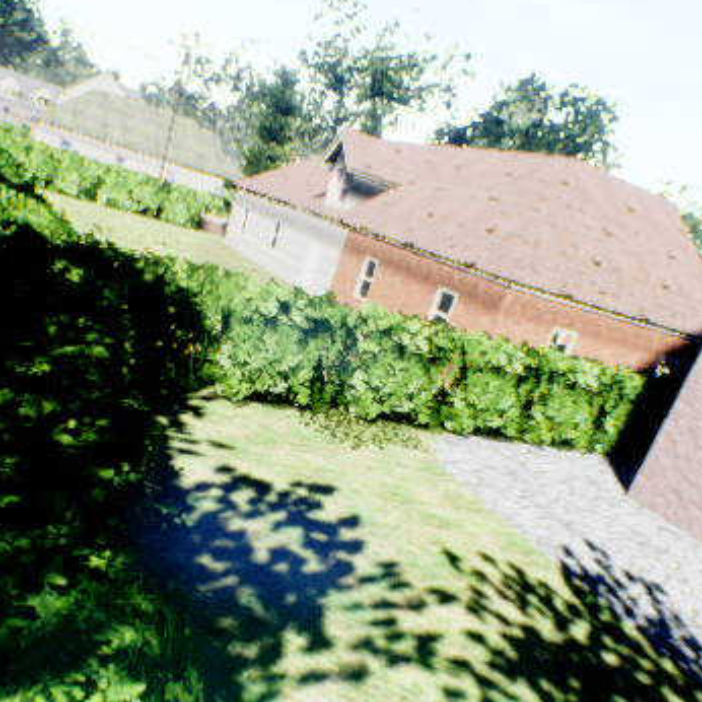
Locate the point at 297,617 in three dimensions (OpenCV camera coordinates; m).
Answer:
(-0.56, 2.71, 6.30)

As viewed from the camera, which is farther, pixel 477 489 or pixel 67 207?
pixel 67 207

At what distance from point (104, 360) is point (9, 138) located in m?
53.7

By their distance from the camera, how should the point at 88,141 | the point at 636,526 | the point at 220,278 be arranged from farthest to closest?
1. the point at 88,141
2. the point at 636,526
3. the point at 220,278

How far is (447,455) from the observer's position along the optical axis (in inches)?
520

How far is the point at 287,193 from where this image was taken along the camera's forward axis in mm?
33824

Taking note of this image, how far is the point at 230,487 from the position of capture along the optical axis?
862 centimetres

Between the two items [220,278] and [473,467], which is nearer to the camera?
[220,278]

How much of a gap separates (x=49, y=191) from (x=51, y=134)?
26.0 metres

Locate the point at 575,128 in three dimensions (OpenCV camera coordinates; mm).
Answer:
(12779, -12684, 41079)

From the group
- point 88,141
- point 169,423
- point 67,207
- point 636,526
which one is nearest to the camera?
point 169,423

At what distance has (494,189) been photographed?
2486 centimetres

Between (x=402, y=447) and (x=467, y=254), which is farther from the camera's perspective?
(x=467, y=254)

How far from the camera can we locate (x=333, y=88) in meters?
63.1

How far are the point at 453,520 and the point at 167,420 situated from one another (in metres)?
4.80

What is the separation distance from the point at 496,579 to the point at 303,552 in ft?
9.13

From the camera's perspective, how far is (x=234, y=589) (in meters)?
6.40

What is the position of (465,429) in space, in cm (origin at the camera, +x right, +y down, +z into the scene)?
(267, 192, 1573)

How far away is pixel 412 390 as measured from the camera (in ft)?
44.6

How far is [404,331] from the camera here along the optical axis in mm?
13141

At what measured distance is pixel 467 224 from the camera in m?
22.9

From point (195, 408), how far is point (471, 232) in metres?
13.7

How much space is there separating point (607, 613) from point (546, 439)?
24.3ft
